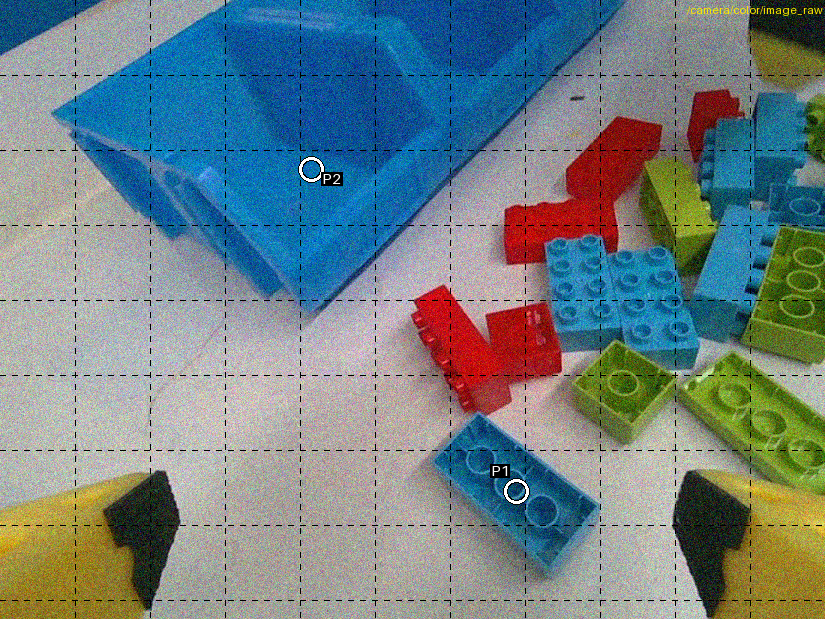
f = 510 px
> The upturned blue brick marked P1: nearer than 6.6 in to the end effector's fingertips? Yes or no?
Yes.
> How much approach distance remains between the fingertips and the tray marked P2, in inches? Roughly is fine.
About 14 in.
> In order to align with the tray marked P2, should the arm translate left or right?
Left.
